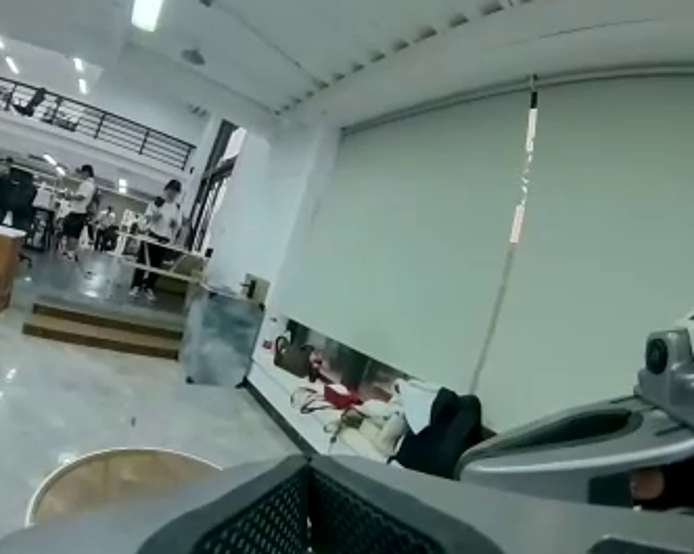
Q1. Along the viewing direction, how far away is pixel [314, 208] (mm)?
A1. 2782

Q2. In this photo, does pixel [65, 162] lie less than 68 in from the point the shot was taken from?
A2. No

